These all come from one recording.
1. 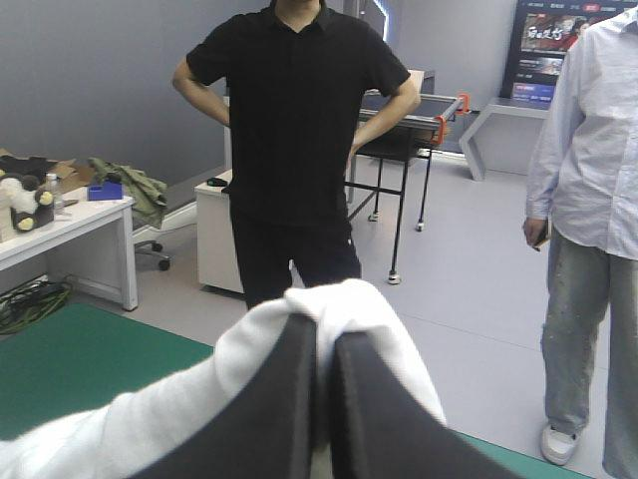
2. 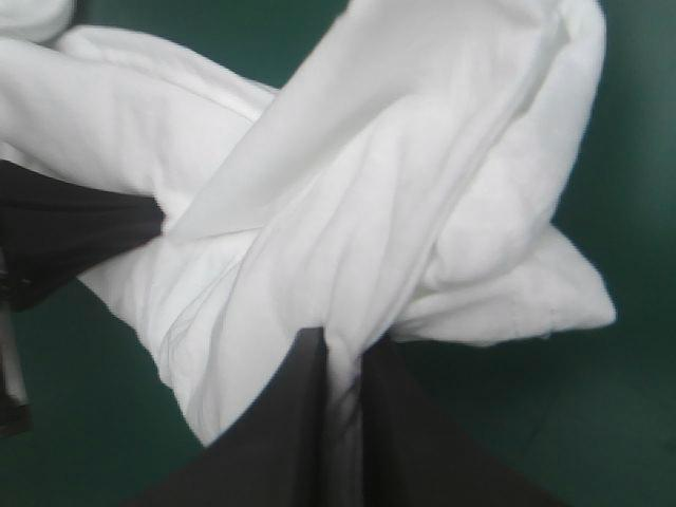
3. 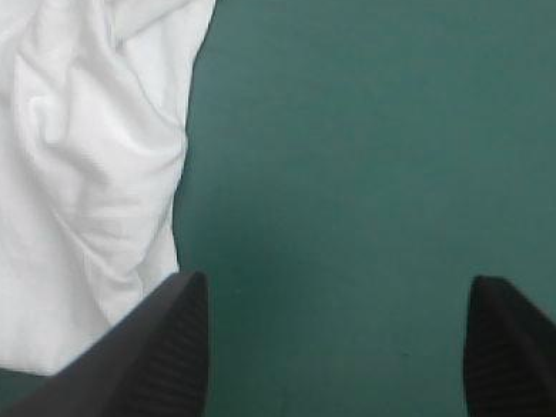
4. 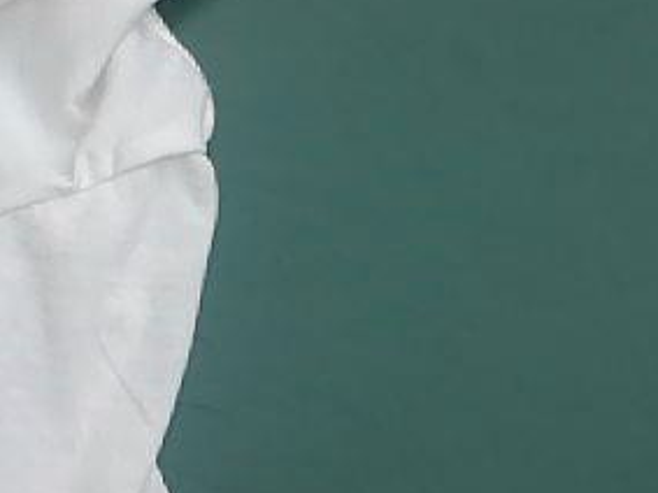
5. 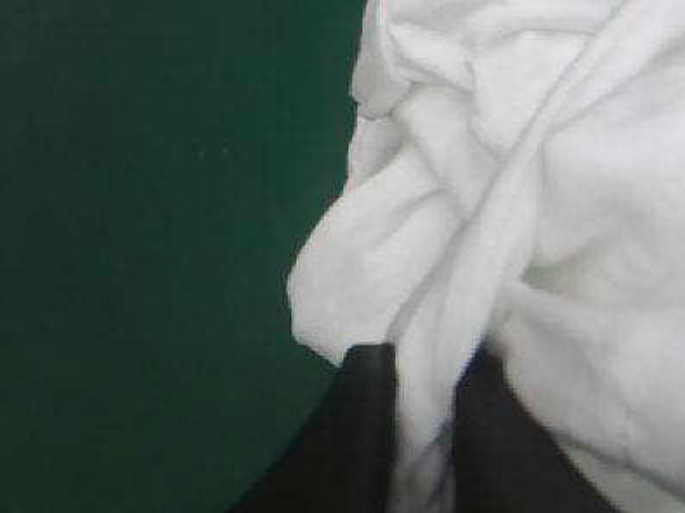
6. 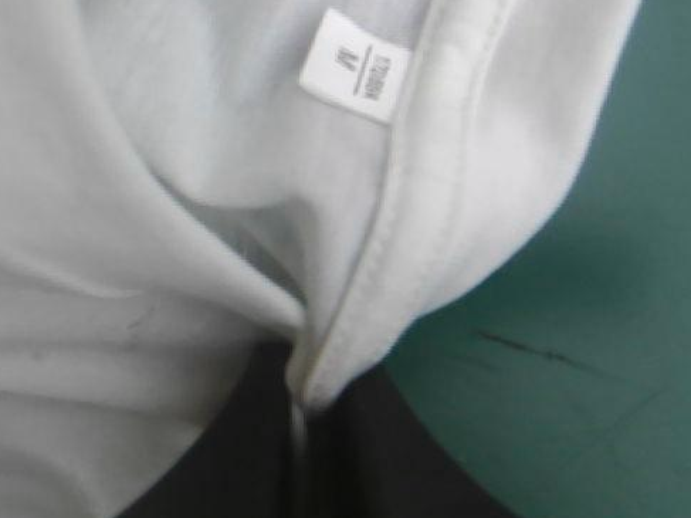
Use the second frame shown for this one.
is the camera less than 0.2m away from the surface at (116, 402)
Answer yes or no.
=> No
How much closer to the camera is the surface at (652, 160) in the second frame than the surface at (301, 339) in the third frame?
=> 0.18m
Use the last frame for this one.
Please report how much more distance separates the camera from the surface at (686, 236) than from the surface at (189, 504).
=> 0.03m
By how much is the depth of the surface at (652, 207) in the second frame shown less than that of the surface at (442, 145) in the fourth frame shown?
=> 0.25m
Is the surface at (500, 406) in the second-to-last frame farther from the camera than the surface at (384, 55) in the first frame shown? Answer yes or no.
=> No
